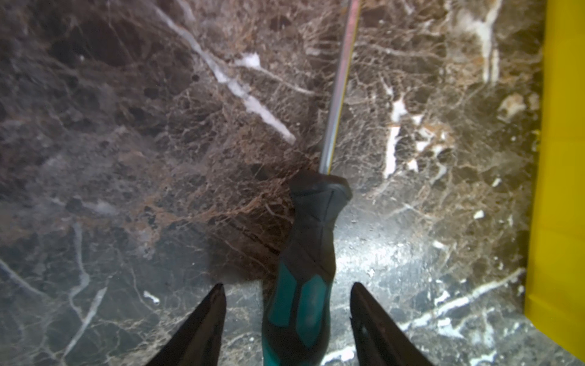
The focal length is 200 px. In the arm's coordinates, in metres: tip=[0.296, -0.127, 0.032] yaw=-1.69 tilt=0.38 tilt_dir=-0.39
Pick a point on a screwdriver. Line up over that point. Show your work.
Screwdriver: at (304, 253)
Spot straight below the gripper: (289, 295)
Gap right in the image ≈ 0.005 m
Gap up in the image ≈ 0.023 m
Image right, in the arm's axes = (cos(yaw), sin(yaw)) = (cos(-1.69), sin(-1.69)) = (-0.119, -0.993)
Image up, in the arm's axes = (-sin(yaw), cos(yaw)) = (0.993, -0.119)
Move = gap right · image right + gap up · image up = 0.005 · (-0.119, -0.993) + 0.023 · (0.993, -0.119) = (0.022, -0.008) m
Goal = tip + move = (0.296, -0.127) + (0.022, -0.008) = (0.318, -0.135) m
Distance to move = √(0.022² + (-0.008)²) = 0.023 m
Lined up before the move (within 0.02 m)? 0.023 ≥ 0.02, so no
